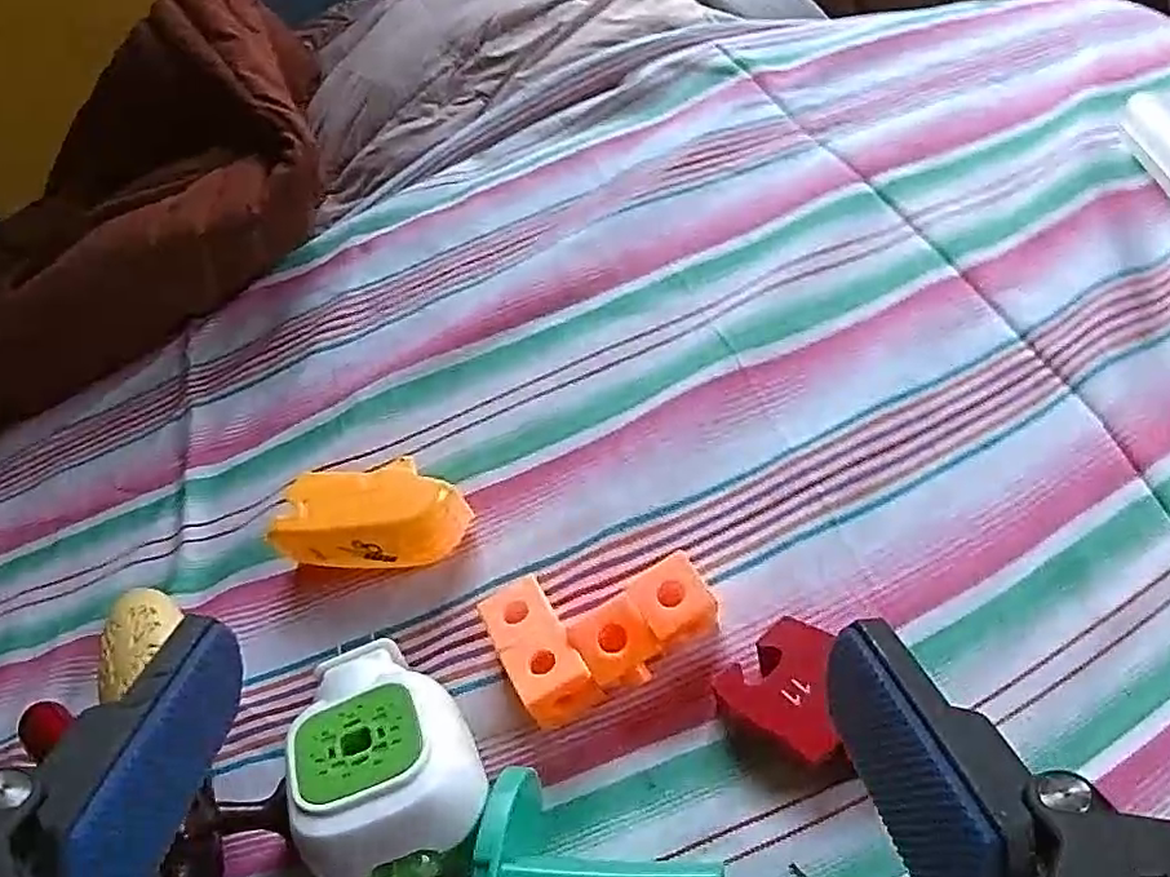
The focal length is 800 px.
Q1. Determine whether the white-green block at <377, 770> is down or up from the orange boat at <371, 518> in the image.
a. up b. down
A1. b.

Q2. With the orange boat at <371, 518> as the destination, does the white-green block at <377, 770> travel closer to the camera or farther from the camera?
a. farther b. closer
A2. a.

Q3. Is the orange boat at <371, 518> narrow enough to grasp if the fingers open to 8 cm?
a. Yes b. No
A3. a.

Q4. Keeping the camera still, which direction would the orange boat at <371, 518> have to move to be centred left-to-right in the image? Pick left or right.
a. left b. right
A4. b.

